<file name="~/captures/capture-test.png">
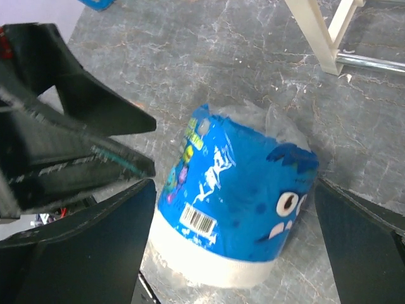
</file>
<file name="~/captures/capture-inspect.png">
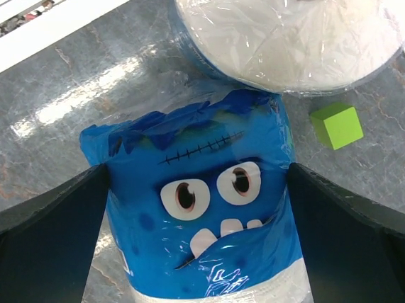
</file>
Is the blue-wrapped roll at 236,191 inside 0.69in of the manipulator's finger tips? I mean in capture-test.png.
no
